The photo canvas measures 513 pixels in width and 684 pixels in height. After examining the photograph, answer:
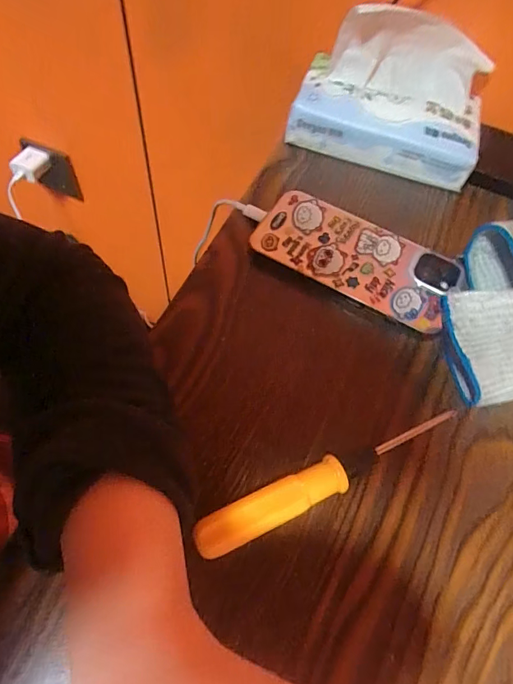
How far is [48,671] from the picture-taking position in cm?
19.2

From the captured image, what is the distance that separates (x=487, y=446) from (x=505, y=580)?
6.9 centimetres

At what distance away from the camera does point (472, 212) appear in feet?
1.127

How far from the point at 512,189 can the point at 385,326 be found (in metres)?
0.170

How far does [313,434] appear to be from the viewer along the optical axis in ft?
0.818

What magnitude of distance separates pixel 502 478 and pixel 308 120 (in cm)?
27.6

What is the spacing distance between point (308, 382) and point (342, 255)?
0.097 m

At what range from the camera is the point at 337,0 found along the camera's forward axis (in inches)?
10.12

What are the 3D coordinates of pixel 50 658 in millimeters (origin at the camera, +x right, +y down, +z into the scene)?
(-93, 142, 193)

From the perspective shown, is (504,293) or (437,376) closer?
(504,293)

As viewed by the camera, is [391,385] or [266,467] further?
[391,385]

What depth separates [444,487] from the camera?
0.790 feet

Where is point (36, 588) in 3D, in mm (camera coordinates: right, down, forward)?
(-103, 115, 201)

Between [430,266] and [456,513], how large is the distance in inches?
6.33

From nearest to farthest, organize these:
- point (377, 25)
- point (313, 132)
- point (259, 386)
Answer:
1. point (259, 386)
2. point (377, 25)
3. point (313, 132)

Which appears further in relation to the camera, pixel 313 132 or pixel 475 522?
pixel 313 132

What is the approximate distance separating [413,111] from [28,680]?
1.344 feet

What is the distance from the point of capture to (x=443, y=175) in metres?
0.335

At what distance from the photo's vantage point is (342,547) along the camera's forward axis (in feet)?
0.735

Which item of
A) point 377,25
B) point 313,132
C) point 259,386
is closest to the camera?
point 259,386

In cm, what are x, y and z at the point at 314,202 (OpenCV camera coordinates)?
(4.3, -10.3, 32.0)

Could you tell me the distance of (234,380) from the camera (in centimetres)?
26.3

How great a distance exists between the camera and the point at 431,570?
0.724 feet
